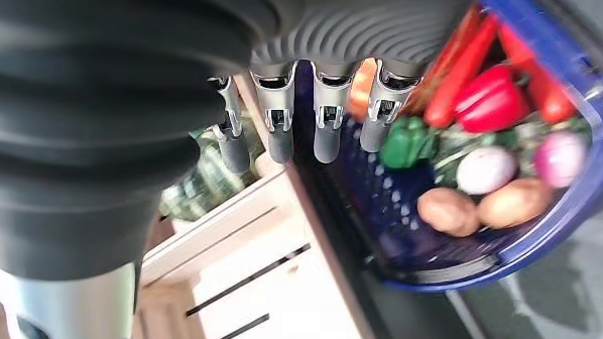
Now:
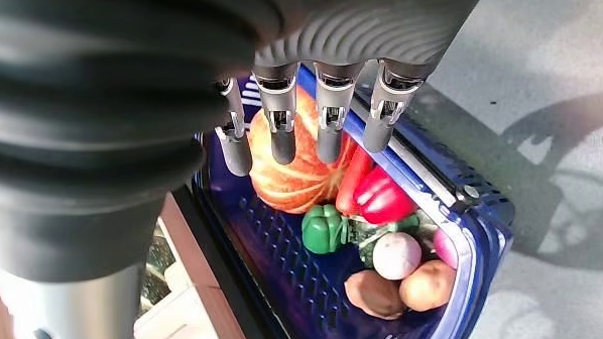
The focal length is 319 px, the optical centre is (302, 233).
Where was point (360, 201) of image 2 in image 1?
[459, 108]
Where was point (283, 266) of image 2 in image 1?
[359, 177]
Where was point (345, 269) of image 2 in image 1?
[420, 185]
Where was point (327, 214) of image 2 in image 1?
[411, 127]
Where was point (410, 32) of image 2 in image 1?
on the gripper
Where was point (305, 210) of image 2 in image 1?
hidden
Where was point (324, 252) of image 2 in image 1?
[399, 167]
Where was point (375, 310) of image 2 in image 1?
[444, 226]
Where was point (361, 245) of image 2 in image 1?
[439, 164]
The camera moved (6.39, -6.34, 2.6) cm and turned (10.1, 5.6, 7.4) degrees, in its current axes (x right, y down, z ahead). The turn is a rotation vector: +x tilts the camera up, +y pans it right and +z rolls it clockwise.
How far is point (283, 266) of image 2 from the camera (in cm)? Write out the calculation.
Match in image 1: (359, 177)
Lens distortion: small
With the camera's turn undone = (359, 177) rotated by (-10.1, -5.6, -7.4) degrees = (323, 229)
Parallax in x = 323 - 283 = 40 px
Pixels from centre = 323 - 302 = 21 px
Depth = (focal length * move right - pixels from centre * move ahead) / parallax = (319 * 6.39 - 21 * 2.6) / 40 = (2038.41 - 54.6) / 40 = 1983.81 / 40 = 49.6 cm
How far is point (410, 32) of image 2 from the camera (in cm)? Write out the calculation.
Match in image 1: it moves with the camera, so can't triangulate
Estimated depth: about 8.3 cm
